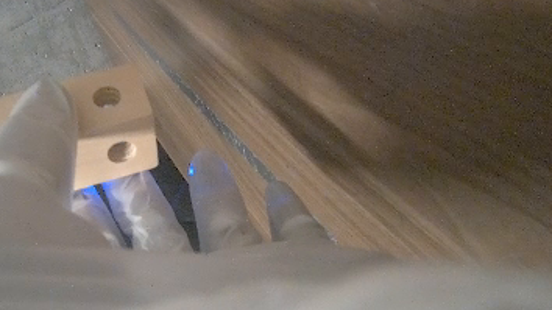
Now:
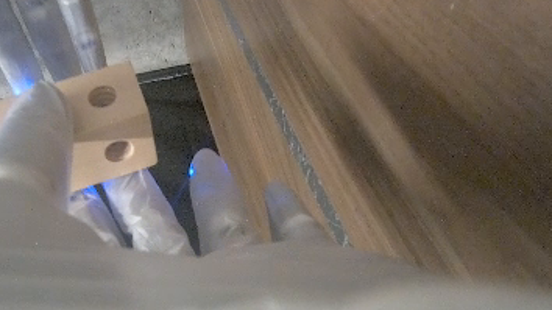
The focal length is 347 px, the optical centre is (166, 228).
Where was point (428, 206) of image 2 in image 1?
[330, 136]
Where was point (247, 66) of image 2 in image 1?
[169, 80]
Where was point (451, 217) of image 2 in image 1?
[348, 137]
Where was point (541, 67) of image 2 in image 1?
out of view
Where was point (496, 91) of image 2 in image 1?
[333, 21]
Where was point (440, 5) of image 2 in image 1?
out of view
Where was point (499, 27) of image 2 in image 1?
out of view
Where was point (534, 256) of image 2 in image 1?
[409, 141]
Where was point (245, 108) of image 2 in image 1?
[181, 117]
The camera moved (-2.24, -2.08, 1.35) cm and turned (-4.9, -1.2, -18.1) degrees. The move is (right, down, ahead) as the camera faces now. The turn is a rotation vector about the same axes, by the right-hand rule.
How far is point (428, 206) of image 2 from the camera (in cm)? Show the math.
In image 1: (330, 136)
Lens distortion: small, but non-square pixels can throw off triangulation
Estimated depth ~ 16.9 cm
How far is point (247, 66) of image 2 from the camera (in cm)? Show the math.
In image 1: (169, 80)
Lens distortion: small, but non-square pixels can throw off triangulation
Estimated depth ~ 39.7 cm
